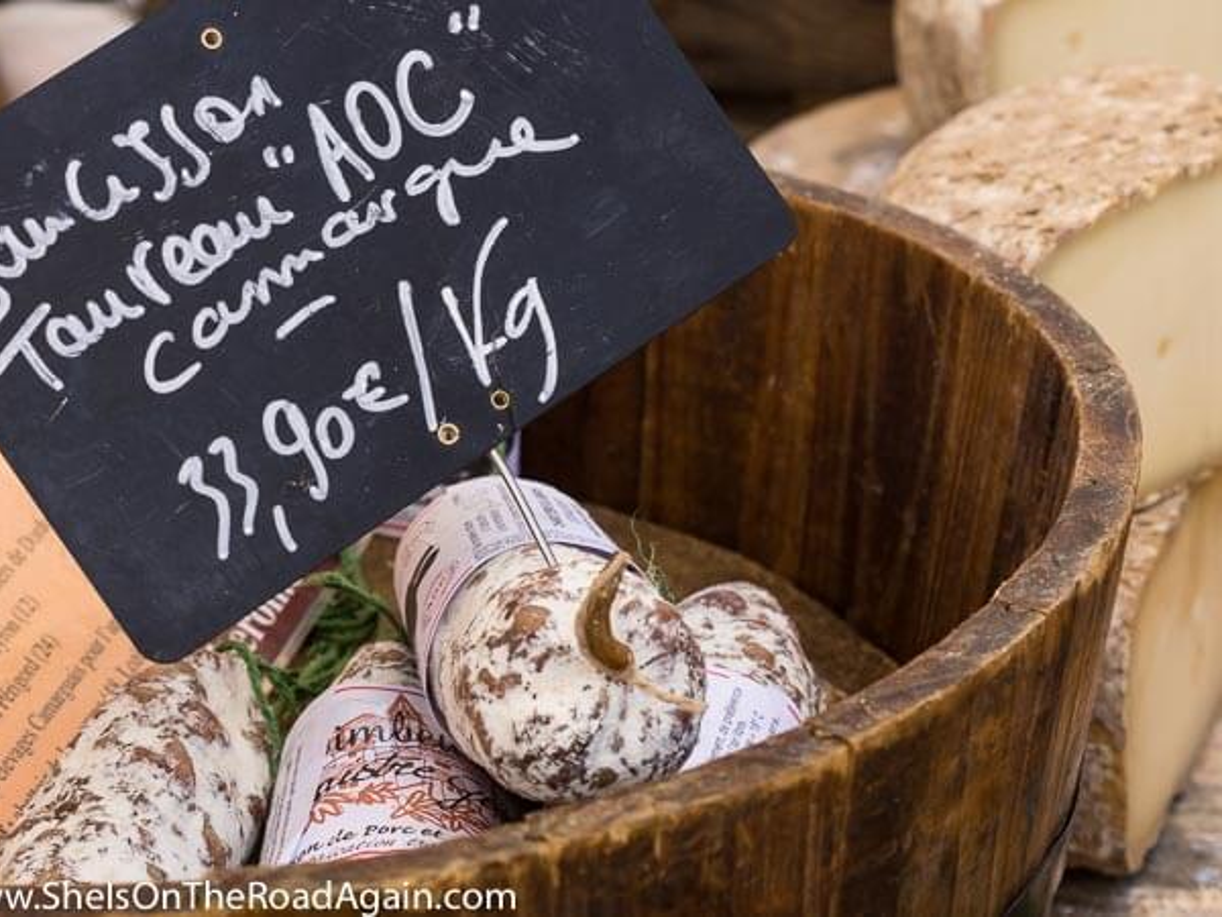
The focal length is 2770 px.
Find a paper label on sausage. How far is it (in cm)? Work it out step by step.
Position in the image: (371, 779)
Opposite edges: (273, 795), (473, 765)
Apparent size = sqrt((473 - 273)**2 + (795 - 765)**2) = 202 px
True size ~ 4.6 cm
Distance = focal length * true size / apparent size = 2770 * 4.6 / 202 = 63.1 cm
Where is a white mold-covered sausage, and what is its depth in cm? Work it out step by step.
Position in the image: (151, 783)
Opposite edges: (5, 883), (255, 708)
Apparent size = sqrt((255 - 5)**2 + (883 - 708)**2) = 305 px
True size ~ 7.0 cm
Distance = focal length * true size / apparent size = 2770 * 7.0 / 305 = 63.6 cm
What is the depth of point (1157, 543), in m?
0.749
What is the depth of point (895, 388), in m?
0.751
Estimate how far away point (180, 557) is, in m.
0.600
